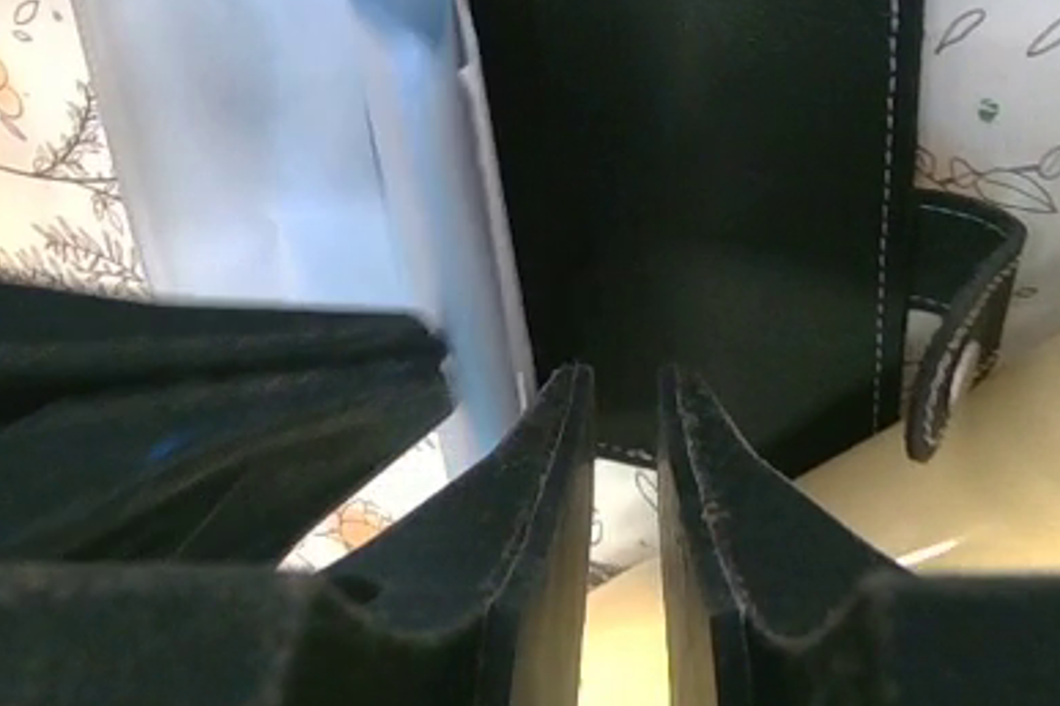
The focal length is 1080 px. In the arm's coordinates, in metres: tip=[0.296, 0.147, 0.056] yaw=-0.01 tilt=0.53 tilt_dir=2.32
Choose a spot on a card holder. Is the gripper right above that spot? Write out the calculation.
Card holder: pixel (702, 135)
Where the gripper would land: (714, 264)
Gap right in the image ≈ -0.003 m
Gap up in the image ≈ 0.023 m
Image right, in the arm's axes = (cos(yaw), sin(yaw)) = (cos(-0.01), sin(-0.01)) = (1.000, -0.010)
Image up, in the arm's axes = (-sin(yaw), cos(yaw)) = (0.010, 1.000)
Move = gap right × image right + gap up × image up = -0.003 × (1.000, -0.010) + 0.023 × (0.010, 1.000) = (-0.003, 0.023) m
Target = tip + move = (0.296, 0.147) + (-0.003, 0.023) = (0.293, 0.170) m
Length of the move = √((-0.003)² + 0.023²) = 0.023 m
Lined up (within 0.02 m)? 0.023 ≥ 0.02, so no
